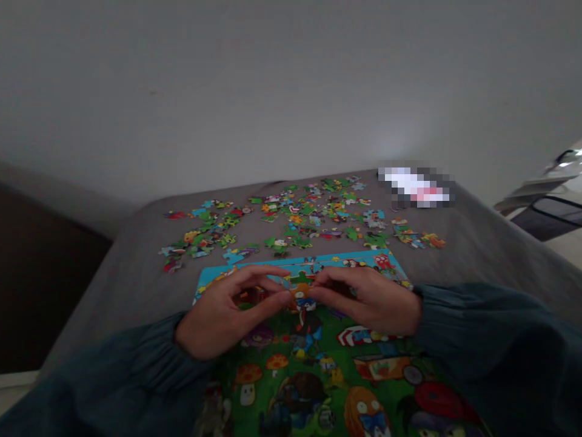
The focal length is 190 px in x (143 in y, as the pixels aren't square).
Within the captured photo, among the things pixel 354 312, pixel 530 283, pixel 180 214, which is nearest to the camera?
pixel 354 312

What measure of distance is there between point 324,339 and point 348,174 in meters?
0.420

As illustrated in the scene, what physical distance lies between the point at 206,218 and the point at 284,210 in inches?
6.13

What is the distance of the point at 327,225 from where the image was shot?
0.359 metres

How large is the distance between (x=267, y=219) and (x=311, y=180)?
176 millimetres

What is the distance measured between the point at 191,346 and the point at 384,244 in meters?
0.297

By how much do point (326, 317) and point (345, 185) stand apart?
34.6cm

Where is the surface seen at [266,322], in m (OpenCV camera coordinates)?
(-0.030, 0.172, 0.241)

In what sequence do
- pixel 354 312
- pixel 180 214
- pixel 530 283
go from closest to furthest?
1. pixel 354 312
2. pixel 530 283
3. pixel 180 214

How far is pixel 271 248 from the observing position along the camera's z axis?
0.331 meters

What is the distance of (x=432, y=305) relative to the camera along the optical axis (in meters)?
0.171

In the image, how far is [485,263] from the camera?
10.88 inches

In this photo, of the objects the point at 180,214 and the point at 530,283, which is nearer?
the point at 530,283

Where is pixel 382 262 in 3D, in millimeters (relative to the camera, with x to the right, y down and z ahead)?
(140, 91, 291)

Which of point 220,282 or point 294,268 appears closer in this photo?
point 220,282

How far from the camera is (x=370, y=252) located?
0.307m

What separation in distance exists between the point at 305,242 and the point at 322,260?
2.02 inches

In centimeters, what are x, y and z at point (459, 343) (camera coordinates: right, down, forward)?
(13.6, 13.4, 15.0)

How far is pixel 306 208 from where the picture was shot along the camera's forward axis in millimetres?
396

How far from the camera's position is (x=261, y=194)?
0.436m

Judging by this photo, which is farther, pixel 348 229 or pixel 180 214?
pixel 180 214

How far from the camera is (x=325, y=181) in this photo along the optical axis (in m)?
0.461

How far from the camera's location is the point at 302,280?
20.6cm
